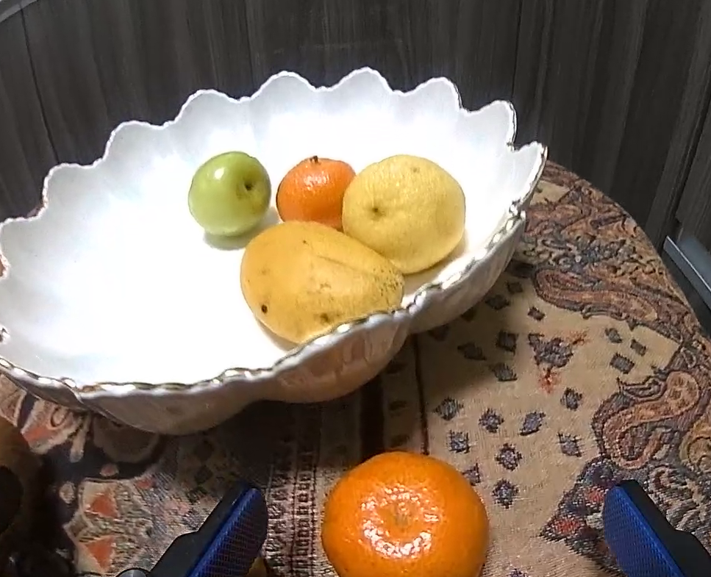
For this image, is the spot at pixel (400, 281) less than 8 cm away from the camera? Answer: no
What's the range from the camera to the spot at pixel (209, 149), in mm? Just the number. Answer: 310
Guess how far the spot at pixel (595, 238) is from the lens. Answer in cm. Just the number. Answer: 24.0
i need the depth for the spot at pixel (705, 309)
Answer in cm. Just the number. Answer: 30.6
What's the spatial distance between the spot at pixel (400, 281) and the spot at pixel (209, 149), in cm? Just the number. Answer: 21.1
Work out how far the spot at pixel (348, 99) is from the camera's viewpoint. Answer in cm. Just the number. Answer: 30.5
